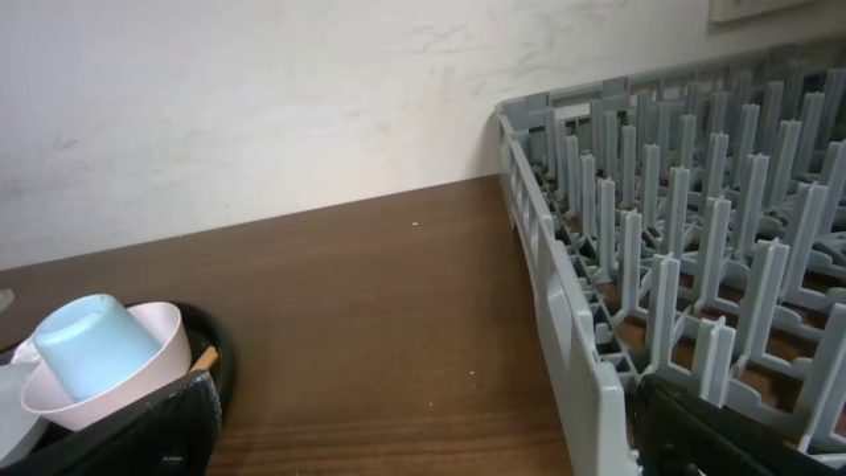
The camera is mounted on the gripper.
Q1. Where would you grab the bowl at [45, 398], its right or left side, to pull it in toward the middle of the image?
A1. right

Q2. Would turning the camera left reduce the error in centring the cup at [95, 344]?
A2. yes

